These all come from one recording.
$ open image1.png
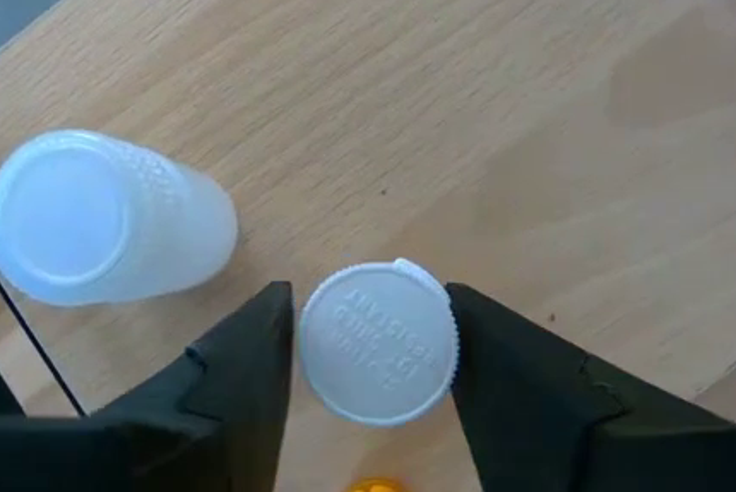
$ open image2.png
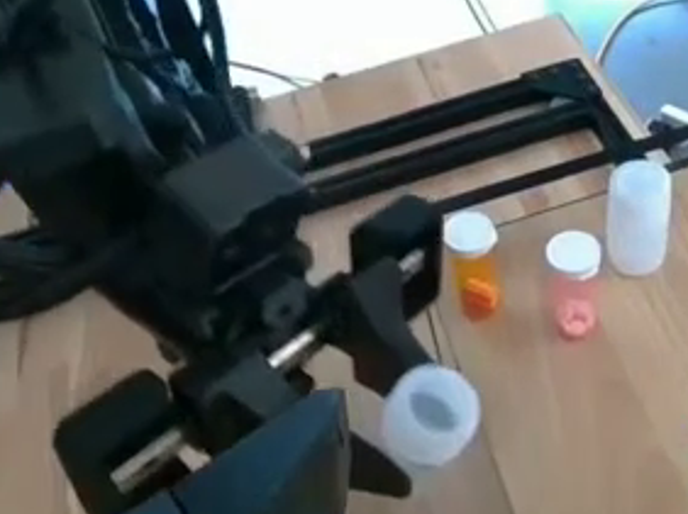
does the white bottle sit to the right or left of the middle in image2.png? right
